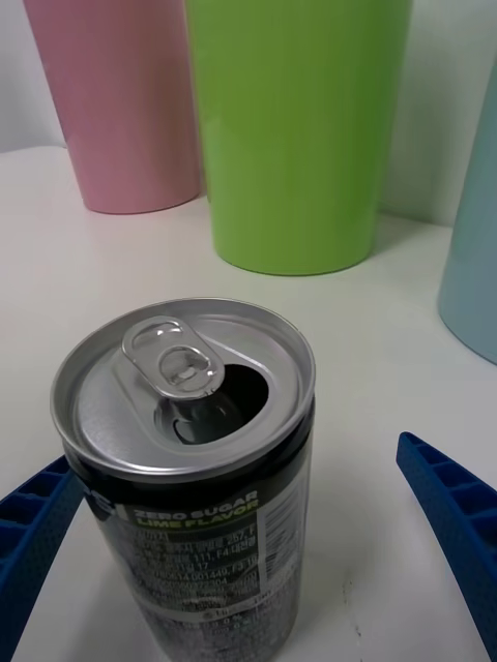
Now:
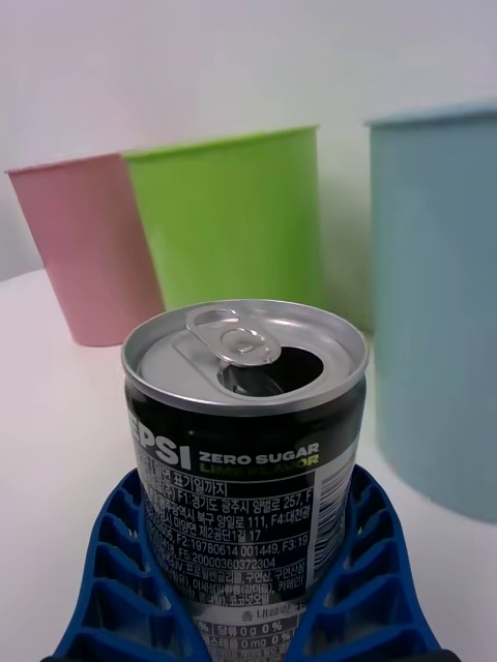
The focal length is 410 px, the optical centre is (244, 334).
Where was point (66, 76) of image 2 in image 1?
out of view
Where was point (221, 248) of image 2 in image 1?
[292, 53]
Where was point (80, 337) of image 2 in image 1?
[93, 201]
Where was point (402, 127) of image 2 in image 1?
out of view
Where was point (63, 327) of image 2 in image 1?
[73, 195]
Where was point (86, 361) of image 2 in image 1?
[100, 225]
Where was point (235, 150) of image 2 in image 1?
out of view
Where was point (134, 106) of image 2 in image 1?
out of view
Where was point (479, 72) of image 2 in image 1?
out of view
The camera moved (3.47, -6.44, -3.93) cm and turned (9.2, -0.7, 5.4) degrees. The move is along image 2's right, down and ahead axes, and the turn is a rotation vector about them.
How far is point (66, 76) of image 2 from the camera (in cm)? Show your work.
Same point in image 1: out of view, so can't triangulate
Estimated depth ~ 58.3 cm
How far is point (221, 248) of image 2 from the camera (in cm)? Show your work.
Same point in image 1: (292, 53)
Lens distortion: too large to triangulate
Estimated depth ~ 29.8 cm
